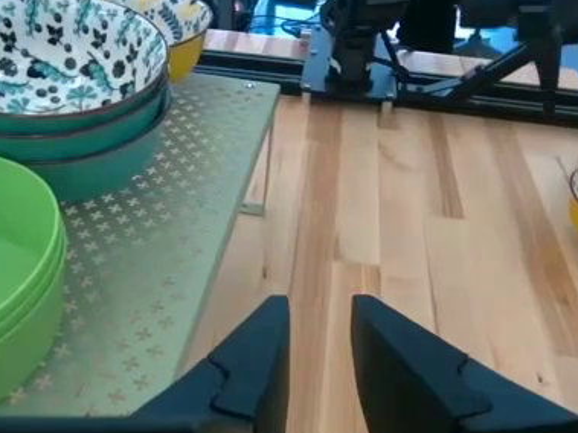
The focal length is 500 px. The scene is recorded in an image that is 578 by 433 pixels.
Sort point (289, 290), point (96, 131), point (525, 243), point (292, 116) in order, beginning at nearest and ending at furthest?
point (96, 131)
point (289, 290)
point (525, 243)
point (292, 116)

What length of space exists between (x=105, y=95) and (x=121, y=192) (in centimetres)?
5.9

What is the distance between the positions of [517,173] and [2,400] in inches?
22.07

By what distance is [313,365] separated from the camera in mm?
377

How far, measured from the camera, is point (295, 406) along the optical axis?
1.154 ft

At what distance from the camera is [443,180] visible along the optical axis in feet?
1.843

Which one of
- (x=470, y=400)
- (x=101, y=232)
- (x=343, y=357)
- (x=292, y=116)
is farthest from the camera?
(x=292, y=116)

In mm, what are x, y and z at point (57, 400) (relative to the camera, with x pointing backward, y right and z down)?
(-201, -97, 77)

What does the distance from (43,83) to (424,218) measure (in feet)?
1.214

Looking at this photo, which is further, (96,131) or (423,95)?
(423,95)

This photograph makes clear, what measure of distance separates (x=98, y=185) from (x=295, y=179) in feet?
1.008

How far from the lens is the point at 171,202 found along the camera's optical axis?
297 millimetres

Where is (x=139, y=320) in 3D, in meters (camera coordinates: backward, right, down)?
(-0.233, -0.072, 0.050)

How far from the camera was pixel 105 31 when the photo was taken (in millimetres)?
295

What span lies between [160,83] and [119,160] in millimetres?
47

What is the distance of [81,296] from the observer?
242 mm

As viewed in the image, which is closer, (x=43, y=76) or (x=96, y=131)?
(x=96, y=131)

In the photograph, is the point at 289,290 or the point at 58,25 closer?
the point at 58,25

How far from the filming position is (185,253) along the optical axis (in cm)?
26.7

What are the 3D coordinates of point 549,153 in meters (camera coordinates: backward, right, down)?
(-0.619, 0.323, -0.078)

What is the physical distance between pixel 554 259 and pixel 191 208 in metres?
0.369

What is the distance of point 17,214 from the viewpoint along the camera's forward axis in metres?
0.225

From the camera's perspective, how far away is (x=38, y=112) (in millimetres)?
284
